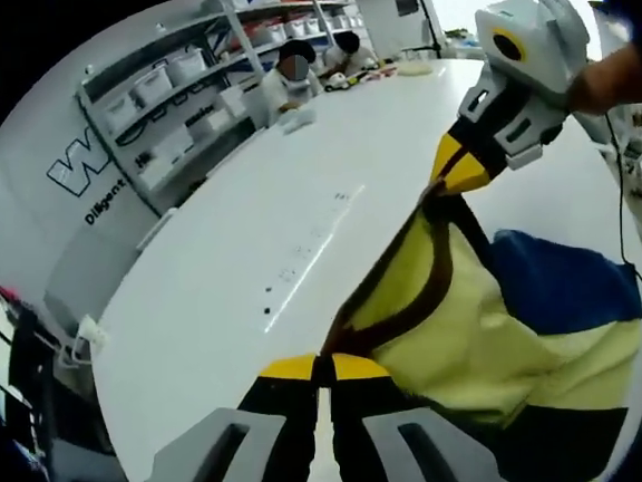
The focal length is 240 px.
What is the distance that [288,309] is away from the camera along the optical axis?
0.289 m

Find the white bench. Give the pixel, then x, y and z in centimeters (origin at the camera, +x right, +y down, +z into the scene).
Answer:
[234, 259], at (-15.2, 3.2, 39.7)

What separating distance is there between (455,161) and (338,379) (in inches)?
6.69

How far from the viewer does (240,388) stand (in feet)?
0.766

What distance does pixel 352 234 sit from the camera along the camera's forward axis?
33.6 centimetres

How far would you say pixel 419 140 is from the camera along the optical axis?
0.453 meters

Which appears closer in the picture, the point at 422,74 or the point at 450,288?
the point at 450,288

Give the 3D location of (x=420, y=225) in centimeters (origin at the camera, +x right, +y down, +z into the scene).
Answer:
(7.7, -1.2, 17.2)

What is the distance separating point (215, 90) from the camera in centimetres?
209.1

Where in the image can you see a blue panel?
[563, 281]

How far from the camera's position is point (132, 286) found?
0.506 meters

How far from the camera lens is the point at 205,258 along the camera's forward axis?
435 millimetres

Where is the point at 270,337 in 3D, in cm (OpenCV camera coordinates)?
(-6.3, 11.8, 27.0)

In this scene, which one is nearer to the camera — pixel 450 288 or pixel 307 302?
pixel 450 288

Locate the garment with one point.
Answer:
(490, 326)

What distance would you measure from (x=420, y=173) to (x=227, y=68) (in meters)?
2.820

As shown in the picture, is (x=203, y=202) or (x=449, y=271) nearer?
(x=449, y=271)

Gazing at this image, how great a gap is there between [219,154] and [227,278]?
7.647 ft

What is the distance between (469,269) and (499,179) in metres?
0.264

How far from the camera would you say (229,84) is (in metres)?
2.152
